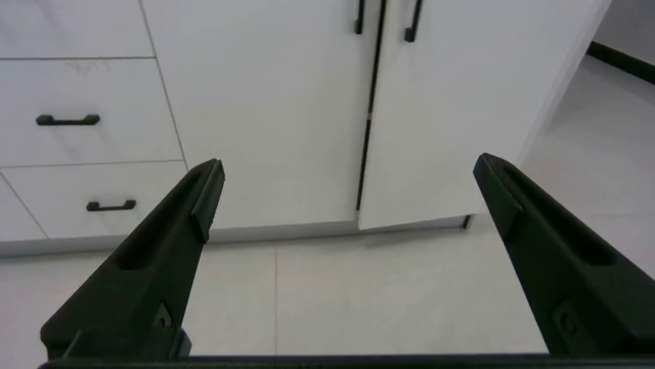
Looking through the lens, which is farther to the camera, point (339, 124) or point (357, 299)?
point (357, 299)

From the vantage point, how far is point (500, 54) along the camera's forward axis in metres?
0.65

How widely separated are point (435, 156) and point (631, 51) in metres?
2.12

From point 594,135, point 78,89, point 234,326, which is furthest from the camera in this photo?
point 594,135

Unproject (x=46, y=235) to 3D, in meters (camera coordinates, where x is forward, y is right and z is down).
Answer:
(0.826, -0.683, 0.106)

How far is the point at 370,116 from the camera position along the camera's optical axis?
72.2cm

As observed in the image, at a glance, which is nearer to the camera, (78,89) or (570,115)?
(78,89)

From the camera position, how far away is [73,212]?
0.79 m

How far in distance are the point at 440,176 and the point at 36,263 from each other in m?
1.06

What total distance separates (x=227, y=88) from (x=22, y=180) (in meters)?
0.51

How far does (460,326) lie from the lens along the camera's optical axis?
0.80 meters

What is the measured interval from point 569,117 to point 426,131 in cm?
127.8

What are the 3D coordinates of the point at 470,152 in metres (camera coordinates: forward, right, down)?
(0.787, 0.329, -0.090)

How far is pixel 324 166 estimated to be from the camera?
2.552 ft

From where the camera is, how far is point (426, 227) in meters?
1.02

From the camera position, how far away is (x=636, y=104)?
1.74m

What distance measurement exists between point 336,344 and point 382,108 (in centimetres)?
52.0

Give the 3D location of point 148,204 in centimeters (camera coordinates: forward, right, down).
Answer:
(78.8, -41.5, 3.0)

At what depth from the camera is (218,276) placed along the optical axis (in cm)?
87.4

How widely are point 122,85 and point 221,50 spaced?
0.20 meters

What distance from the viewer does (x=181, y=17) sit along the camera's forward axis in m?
0.56

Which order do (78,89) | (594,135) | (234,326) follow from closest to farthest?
(78,89) < (234,326) < (594,135)

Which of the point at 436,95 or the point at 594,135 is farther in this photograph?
the point at 594,135
